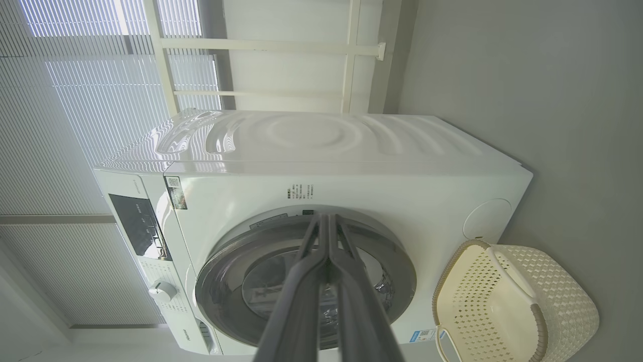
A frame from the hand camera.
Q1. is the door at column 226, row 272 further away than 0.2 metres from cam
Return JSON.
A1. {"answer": true}

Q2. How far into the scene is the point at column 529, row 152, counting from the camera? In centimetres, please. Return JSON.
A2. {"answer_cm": 50.2}

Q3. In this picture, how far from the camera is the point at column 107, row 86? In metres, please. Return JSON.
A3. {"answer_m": 1.303}

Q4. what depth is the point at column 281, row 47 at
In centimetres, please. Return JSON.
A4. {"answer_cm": 114.3}

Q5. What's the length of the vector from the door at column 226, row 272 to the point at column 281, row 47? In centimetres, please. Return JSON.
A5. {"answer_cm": 107.7}

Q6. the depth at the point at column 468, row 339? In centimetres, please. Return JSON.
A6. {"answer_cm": 57.7}

